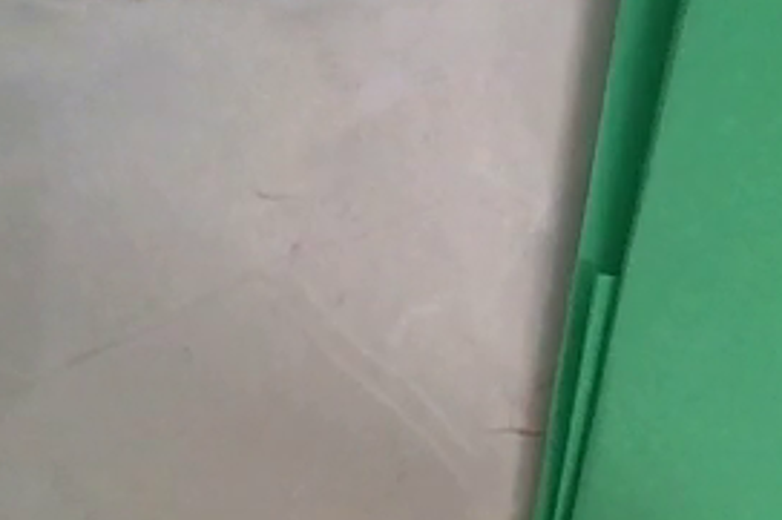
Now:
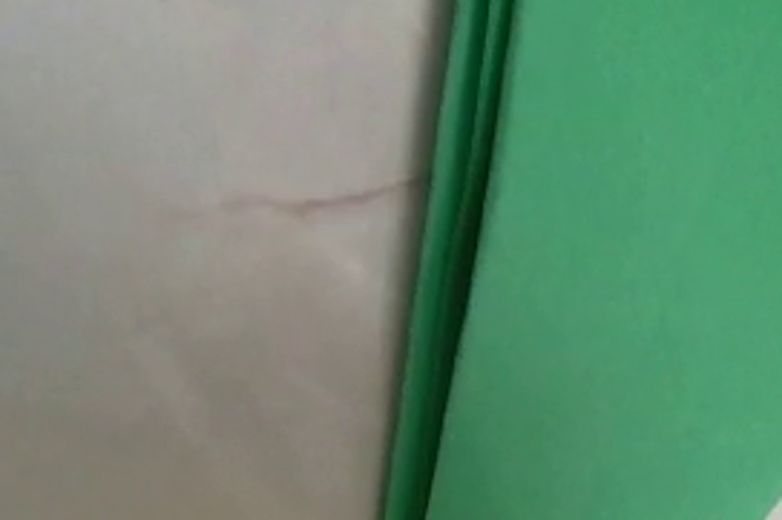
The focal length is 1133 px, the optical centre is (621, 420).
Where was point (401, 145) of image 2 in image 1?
out of view
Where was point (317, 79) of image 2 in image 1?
out of view
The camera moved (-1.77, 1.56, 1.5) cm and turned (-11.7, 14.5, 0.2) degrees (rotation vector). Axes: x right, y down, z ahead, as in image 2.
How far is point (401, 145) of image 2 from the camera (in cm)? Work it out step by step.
Same point in image 1: out of view, so can't triangulate
Depth by eye ≈ 6.7 cm
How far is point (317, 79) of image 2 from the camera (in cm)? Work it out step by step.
Same point in image 1: out of view, so can't triangulate
Depth by eye ≈ 6.1 cm
